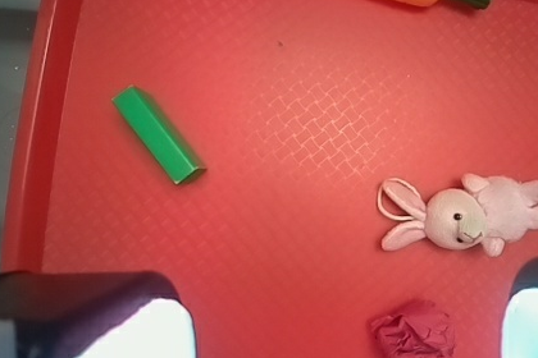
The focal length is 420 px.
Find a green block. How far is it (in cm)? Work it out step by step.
Pixel: (158, 134)
Endpoints: (124, 90), (191, 178)
Apparent span = √((191 - 124)² + (178 - 90)²) = 111 px
Physical span ≈ 6.4 cm
Depth = focal length · physical span / apparent span = 420 · 6.4 / 111 = 24.2 cm
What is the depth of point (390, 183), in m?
0.273
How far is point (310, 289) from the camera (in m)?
0.267
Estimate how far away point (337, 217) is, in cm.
27.1
